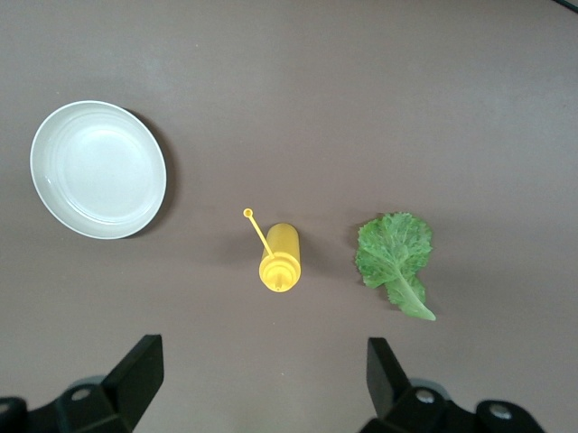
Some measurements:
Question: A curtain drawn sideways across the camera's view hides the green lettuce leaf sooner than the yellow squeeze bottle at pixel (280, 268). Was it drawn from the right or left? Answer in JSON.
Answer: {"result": "right"}

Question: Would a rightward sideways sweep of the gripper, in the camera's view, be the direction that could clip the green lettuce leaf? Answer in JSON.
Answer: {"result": "yes"}

